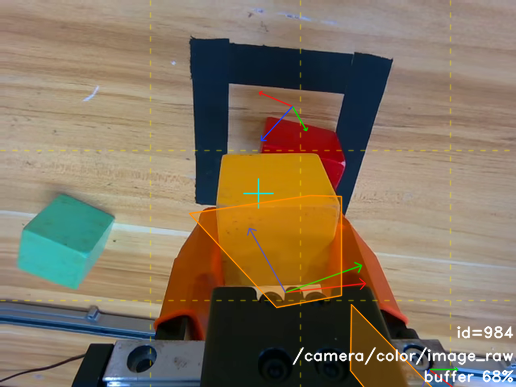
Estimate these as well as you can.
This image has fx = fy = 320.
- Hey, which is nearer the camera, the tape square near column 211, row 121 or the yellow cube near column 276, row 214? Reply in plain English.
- Looking at the tape square near column 211, row 121 and the yellow cube near column 276, row 214, the camera sits closer to the yellow cube.
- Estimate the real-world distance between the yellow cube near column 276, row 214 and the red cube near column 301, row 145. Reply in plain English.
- Taking depth into account, the yellow cube near column 276, row 214 and the red cube near column 301, row 145 are 5.8 centimeters apart.
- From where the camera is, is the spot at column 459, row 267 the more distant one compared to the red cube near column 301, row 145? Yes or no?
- yes
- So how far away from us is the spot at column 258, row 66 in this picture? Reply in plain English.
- The estimated depth of the spot at column 258, row 66 from the camera is 16.4 centimeters.
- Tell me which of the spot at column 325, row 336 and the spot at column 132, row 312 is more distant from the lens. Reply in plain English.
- Between the spot at column 325, row 336 and the spot at column 132, row 312, the object deeper in the scene is the spot at column 132, row 312.
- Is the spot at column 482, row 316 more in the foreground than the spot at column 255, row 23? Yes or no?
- no
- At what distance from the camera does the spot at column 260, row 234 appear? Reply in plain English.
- The distance from the camera to the spot at column 260, row 234 is 11.1 centimeters.
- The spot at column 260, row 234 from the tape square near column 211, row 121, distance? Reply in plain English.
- The estimated distance from the tape square near column 211, row 121 to the spot at column 260, row 234 is 9.7 centimeters.
